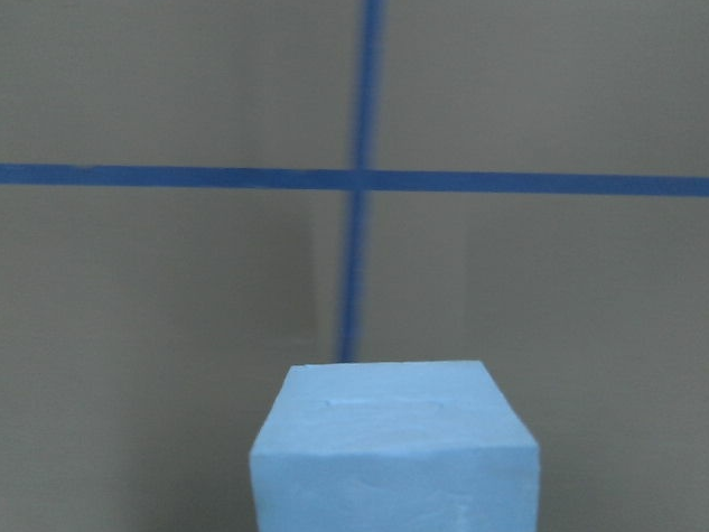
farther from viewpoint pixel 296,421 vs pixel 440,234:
Pixel 440,234.
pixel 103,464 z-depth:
24.1 centimetres.
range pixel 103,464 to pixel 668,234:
28.6 centimetres.
